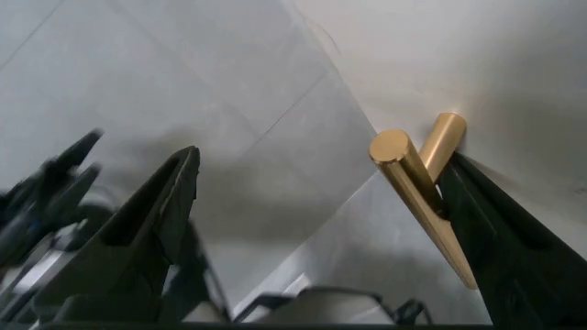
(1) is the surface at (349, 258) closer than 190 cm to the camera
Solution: yes
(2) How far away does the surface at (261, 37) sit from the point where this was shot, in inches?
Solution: The depth is 21.4 in.
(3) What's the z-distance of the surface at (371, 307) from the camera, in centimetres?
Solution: 52.8 cm.
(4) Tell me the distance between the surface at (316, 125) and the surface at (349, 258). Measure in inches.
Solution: roughly 15.1 in
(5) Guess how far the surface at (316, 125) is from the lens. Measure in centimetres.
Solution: I'd say 69.8 cm.
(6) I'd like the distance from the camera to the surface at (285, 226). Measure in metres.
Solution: Close to 0.842 m.
